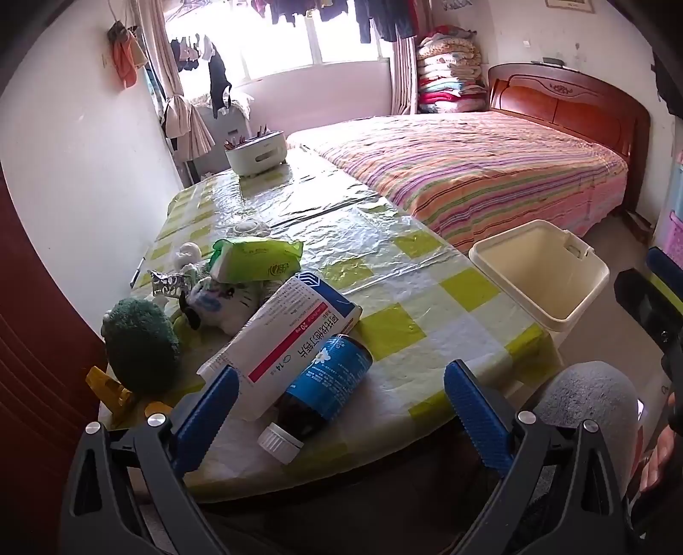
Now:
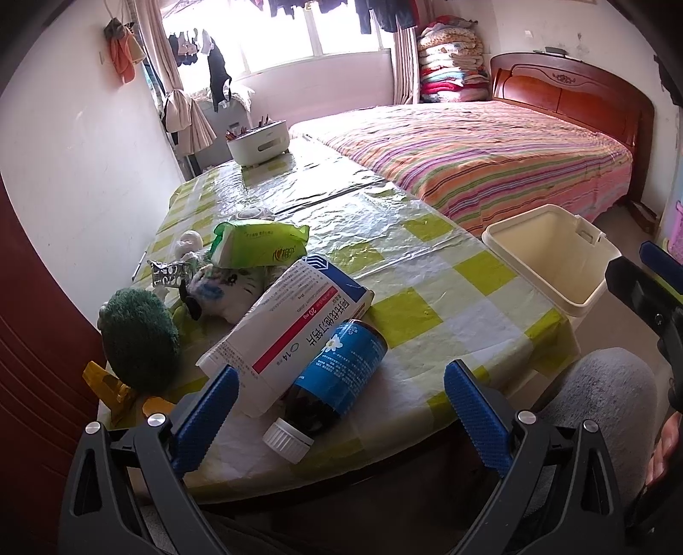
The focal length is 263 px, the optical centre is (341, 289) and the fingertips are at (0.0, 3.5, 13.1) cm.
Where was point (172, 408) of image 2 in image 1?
[172, 409]
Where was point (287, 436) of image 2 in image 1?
[280, 439]
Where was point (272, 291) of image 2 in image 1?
[267, 306]
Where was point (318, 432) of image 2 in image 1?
[308, 435]
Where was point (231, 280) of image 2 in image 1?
[229, 293]
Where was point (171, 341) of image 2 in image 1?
[172, 349]
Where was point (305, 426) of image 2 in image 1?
[297, 429]
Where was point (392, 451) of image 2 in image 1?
[376, 455]
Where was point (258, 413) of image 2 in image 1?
[253, 417]
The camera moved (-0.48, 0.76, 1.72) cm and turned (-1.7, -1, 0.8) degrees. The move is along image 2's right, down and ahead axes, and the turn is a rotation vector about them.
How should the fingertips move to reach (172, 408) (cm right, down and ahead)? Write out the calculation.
In image 1: (172, 409)
Lens distortion: too large to triangulate
Depth ≈ 17.4 cm
Right of the camera ≈ -14.5 cm
Down from the camera ≈ 10.2 cm
From the fingertips = (right, down, depth) − fingertips = (-14.5, 10.2, 17.4) − (0.0, 3.5, 13.1) = (-14.5, 6.7, 4.3) cm
Between the fingers? no
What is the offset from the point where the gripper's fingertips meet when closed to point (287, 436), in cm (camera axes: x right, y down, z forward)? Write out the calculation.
In image 1: (280, 439)
Lens distortion: too large to triangulate
Depth ≈ 14.4 cm
Right of the camera ≈ -3.4 cm
Down from the camera ≈ 9.2 cm
From the fingertips = (right, down, depth) − fingertips = (-3.4, 9.2, 14.4) − (0.0, 3.5, 13.1) = (-3.4, 5.7, 1.3) cm
Between the fingers? no
